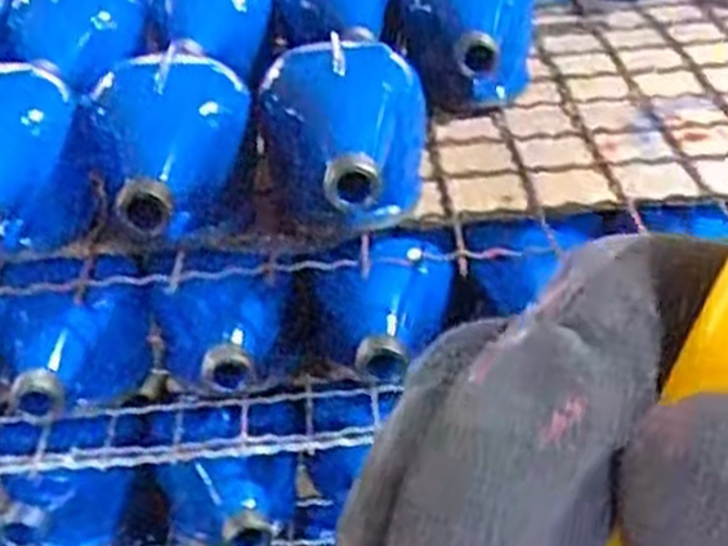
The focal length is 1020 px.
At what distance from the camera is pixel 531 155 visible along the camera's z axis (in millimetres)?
593

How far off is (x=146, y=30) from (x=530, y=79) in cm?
25.2

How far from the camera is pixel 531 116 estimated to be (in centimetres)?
63.8

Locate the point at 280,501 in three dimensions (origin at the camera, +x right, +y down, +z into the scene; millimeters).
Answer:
(-50, 137, 609)

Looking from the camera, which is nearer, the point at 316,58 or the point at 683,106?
the point at 316,58

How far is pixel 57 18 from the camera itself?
638 mm

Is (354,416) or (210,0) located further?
(210,0)

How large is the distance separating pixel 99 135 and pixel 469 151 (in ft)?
0.701

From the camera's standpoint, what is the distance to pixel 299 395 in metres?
0.566

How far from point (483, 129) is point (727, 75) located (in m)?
0.172

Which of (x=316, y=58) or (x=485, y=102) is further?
(x=485, y=102)

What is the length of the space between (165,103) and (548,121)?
250mm

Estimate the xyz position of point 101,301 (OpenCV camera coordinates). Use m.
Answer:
(-0.139, 0.015, 0.542)

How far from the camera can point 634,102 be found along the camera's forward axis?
643 millimetres

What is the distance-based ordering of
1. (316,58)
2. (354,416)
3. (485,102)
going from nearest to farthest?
(316,58), (354,416), (485,102)

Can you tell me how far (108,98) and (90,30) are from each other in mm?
147

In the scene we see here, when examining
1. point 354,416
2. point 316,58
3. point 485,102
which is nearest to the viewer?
point 316,58

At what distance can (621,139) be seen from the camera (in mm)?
601

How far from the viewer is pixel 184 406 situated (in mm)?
565

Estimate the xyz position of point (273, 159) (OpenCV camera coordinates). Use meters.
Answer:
(-0.046, -0.058, 0.520)

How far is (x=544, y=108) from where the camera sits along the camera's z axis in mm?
648

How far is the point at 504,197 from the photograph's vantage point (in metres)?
0.550

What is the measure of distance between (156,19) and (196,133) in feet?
0.543
